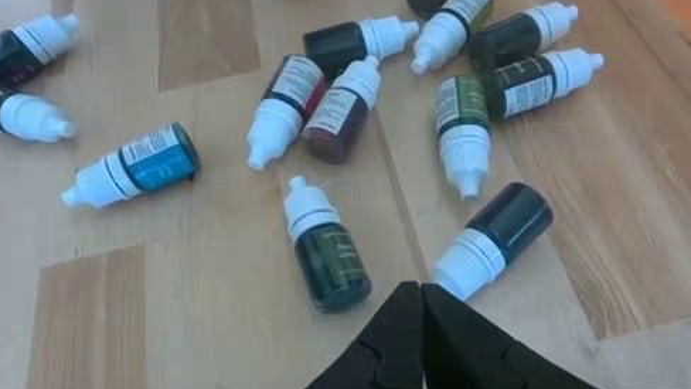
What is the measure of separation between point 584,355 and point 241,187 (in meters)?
0.131

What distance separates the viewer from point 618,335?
0.133 m

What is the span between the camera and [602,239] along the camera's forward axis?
15.0 centimetres

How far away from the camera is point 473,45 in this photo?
188mm

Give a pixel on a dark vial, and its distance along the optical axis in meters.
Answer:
[494, 239], 0.136 meters

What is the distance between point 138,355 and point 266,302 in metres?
0.044

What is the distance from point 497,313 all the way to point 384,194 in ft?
0.189

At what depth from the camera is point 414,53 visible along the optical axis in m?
0.190

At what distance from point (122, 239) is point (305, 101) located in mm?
84

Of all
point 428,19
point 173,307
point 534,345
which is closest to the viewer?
point 534,345

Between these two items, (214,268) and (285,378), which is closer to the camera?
(285,378)

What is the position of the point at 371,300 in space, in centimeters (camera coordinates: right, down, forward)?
(0.9, 3.5, 14.9)

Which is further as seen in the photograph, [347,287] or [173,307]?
[173,307]

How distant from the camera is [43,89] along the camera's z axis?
21.9 centimetres

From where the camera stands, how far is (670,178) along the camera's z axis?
158 millimetres

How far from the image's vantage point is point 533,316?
140mm

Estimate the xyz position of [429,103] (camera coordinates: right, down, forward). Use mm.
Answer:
(35, -37, 189)

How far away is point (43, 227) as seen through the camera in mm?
180
